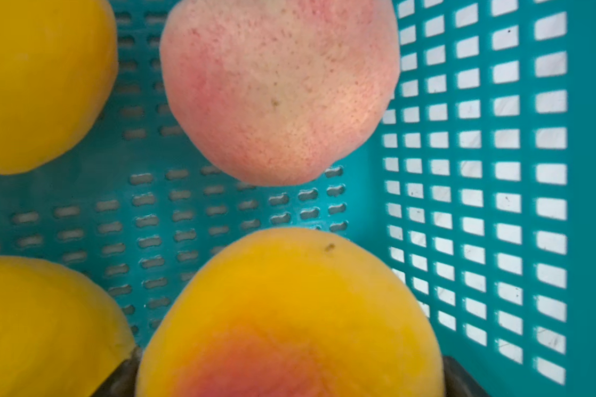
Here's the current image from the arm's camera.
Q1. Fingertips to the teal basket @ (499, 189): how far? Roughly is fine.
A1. 9 centimeters

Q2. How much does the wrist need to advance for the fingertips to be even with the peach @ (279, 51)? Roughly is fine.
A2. 3 centimeters

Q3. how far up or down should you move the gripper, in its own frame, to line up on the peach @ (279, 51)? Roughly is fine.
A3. 7 centimeters up

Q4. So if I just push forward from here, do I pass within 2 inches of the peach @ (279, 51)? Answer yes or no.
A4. no

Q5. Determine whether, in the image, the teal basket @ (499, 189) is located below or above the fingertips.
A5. above

